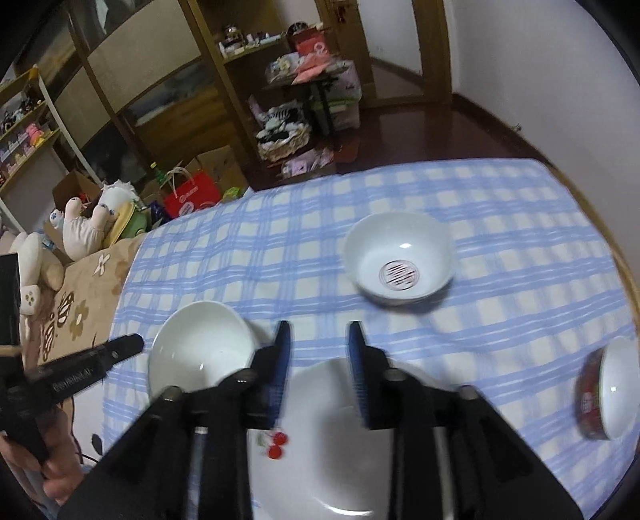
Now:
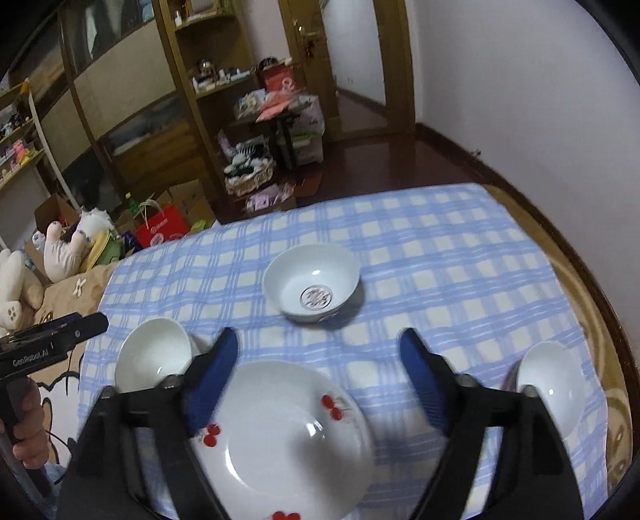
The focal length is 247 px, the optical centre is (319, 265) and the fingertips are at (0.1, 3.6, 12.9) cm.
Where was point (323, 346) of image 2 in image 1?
[415, 334]
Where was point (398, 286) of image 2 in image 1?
[485, 266]
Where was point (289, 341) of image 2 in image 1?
[372, 328]
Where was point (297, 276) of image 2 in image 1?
[375, 248]
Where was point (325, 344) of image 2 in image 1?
[416, 331]
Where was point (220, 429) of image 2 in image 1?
[287, 437]
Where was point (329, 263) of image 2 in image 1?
[416, 234]
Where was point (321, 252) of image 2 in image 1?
[406, 221]
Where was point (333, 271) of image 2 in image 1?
[420, 243]
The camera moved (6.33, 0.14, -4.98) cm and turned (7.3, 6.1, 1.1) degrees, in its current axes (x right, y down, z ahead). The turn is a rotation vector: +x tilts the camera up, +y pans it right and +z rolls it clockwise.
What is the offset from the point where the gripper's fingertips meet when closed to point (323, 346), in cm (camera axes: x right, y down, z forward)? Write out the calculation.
In image 1: (415, 334)
Lens distortion: too large to triangulate
Depth by eye ≈ 25.6 cm
Right of the camera ≈ 0.5 cm
Down from the camera ≈ 8.7 cm
From the fingertips = (right, down, depth) - fingertips = (0.5, 8.7, 25.6) - (0.1, 3.6, 12.9) = (0.4, 5.1, 12.7) cm
If I closed now, would that point be between the fingertips? no
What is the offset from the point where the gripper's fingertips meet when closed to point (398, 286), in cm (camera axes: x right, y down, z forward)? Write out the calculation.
In image 1: (485, 266)
Lens distortion: too large to triangulate
Depth by eye ≈ 29.9 cm
Right of the camera ≈ 10.0 cm
Down from the camera ≈ 2.7 cm
From the fingertips = (right, down, depth) - fingertips = (10.0, 2.7, 29.9) - (0.1, 3.6, 12.9) = (9.9, -0.9, 17.0) cm
If I closed now, would that point be between the fingertips? no
